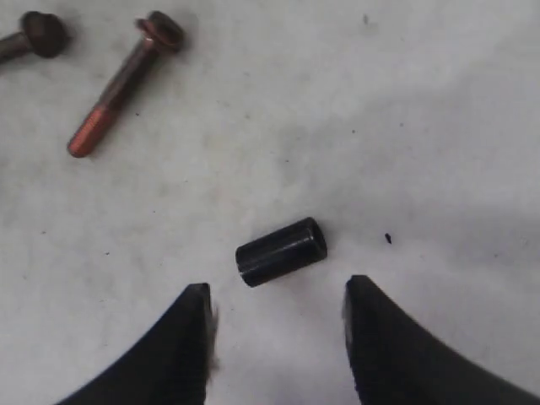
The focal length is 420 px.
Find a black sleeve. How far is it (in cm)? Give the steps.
Pixel: (282, 251)
Edges: (239, 270), (323, 235)
Span in pixels = sqrt((323 - 239)^2 + (270 - 235)^2) = 91 px
True span: about 3.3 cm
Depth = focal length * true span / span in pixels = 420 * 3.3 / 91 = 15.2 cm
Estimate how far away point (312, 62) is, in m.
0.14
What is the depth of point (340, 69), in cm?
14.2
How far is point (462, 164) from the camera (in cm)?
14.0
